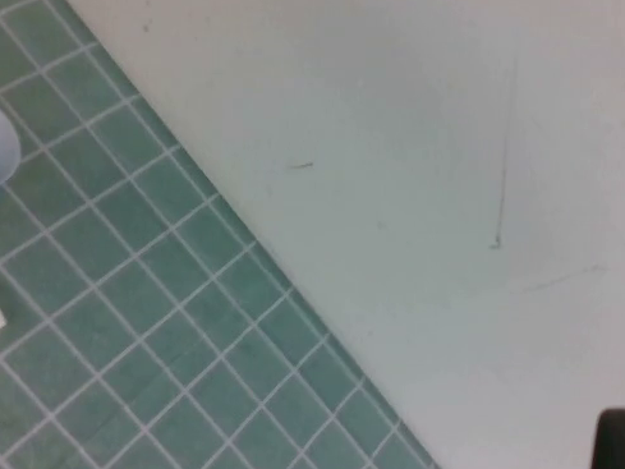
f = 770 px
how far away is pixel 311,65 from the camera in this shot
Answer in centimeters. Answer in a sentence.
Measured from the camera, pixel 311,65 is 53 cm away.
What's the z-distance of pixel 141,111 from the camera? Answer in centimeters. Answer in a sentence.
Pixel 141,111 lies at roughly 62 cm from the camera.
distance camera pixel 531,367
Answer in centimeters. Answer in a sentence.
The distance from the camera to pixel 531,367 is 55 cm.
